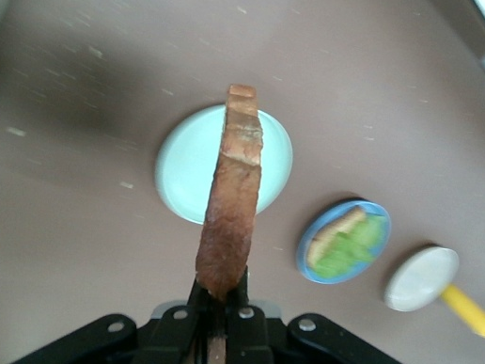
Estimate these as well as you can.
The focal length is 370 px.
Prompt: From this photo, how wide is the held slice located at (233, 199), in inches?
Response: roughly 0.7in

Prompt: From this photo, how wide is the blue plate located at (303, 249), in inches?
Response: roughly 7.7in

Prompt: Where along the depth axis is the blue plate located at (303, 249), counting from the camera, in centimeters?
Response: roughly 68.1cm

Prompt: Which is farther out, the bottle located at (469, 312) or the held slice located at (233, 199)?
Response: the bottle

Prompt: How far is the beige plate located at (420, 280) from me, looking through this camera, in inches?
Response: roughly 34.0in

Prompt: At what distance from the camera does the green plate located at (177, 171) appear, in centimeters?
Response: roughly 52.1cm

